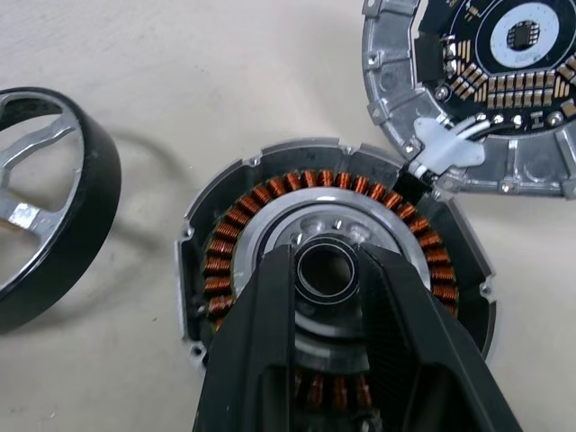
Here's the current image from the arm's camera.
Say whether the motor housing located at [270, 207] is located less than 50 millimeters from the camera that shot this. (Y/N) Answer: N.
Say whether the short white lead located at [469, 129] is located less than 70 millimeters from the camera that shot this. (Y/N) Answer: N.
Say whether point [138, 288] is located less than 300 millimeters from the camera that shot this. (Y/N) Answer: Y.
Say whether point [46, 417] is located less than 140 millimeters from the camera that shot this. (Y/N) Answer: Y.
Say whether point [150, 213] is located less than 60 millimeters from the camera that shot this. (Y/N) Answer: N.
Say whether point [29, 417] is located less than 40 millimeters from the camera that shot this. (Y/N) Answer: N.
How far away does point [382, 175] sit from the point where this was shot? Tell me briefly. Answer: 126 millimeters, roughly.
depth of point [184, 134]
Answer in a sentence. Answer: Point [184, 134] sits about 153 millimeters away.
